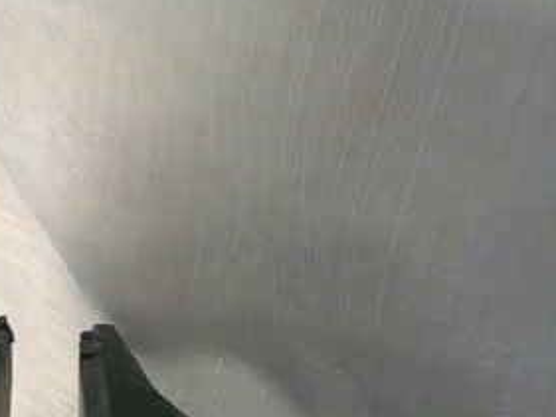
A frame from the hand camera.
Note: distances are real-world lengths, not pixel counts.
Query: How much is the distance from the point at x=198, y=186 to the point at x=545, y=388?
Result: 5.8 cm
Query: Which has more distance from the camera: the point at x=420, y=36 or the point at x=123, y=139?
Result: the point at x=123, y=139
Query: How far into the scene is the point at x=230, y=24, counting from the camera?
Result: 12.4 cm
